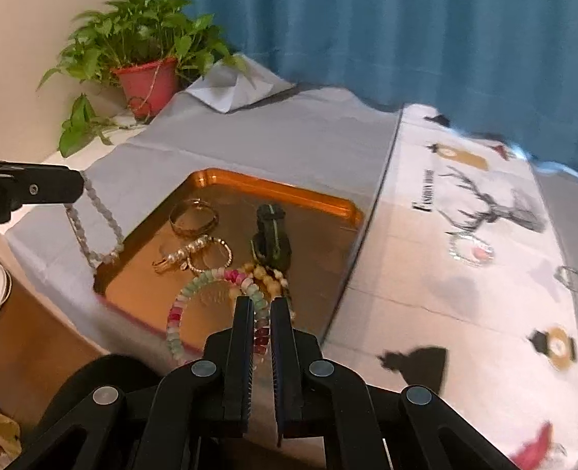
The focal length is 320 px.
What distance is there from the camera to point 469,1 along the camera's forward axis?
0.42 metres

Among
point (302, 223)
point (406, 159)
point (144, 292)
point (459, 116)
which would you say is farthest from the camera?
point (459, 116)

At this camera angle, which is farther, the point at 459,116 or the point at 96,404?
the point at 459,116

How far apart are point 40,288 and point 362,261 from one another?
17.87 inches

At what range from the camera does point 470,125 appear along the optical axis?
1.908 feet

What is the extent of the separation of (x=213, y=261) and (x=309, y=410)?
29.0 cm

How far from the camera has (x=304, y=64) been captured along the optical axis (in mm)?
675

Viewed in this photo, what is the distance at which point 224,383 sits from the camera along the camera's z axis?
0.252 feet

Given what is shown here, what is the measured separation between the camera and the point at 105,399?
60 millimetres

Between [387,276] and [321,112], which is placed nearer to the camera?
[387,276]

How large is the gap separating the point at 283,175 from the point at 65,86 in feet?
1.82

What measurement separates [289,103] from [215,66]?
192 millimetres

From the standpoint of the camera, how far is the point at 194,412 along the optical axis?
0.211 feet

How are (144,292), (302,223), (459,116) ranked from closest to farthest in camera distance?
(144,292) < (302,223) < (459,116)

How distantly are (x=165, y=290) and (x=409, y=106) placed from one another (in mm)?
670

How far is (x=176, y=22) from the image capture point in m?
0.49

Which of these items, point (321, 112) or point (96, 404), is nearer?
point (96, 404)

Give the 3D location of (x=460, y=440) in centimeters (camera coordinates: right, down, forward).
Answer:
(3.9, 4.5, 5.2)

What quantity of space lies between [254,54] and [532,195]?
674mm

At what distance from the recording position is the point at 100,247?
0.35m

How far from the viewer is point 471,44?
47.3 centimetres

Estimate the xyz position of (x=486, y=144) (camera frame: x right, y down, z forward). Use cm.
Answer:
(44.9, -19.5, 59.2)

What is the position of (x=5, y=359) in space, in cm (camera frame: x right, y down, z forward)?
(-91.7, 43.5, 67.3)
